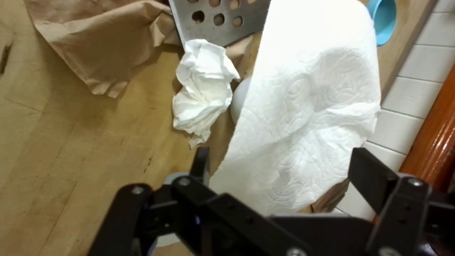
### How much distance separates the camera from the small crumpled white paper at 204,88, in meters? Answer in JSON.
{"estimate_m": 0.240}

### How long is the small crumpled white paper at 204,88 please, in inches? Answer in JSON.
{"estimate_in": 3.5}

